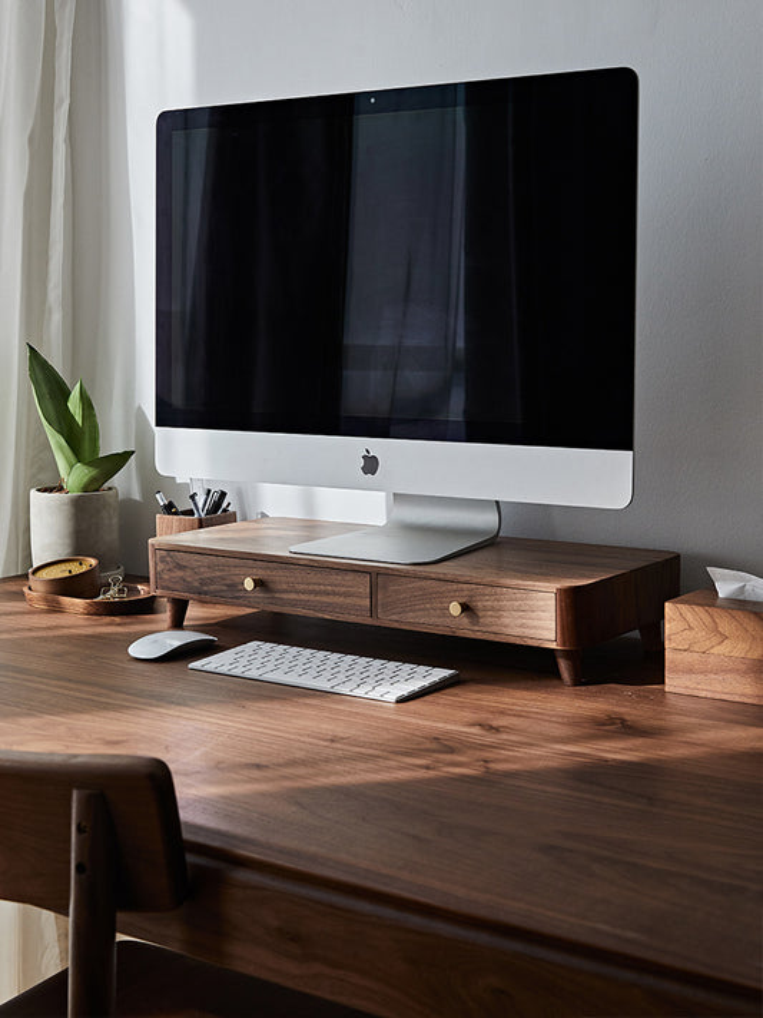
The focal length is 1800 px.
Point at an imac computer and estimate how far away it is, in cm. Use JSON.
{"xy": [405, 299], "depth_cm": 192.8}
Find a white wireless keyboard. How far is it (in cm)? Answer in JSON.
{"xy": [328, 672], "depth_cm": 180.6}
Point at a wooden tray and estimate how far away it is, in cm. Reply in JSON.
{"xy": [96, 603], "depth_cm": 209.1}
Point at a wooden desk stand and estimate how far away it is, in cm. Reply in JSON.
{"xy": [433, 592], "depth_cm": 185.7}
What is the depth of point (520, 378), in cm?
186.9
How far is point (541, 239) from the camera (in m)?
1.844
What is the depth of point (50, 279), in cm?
240.5
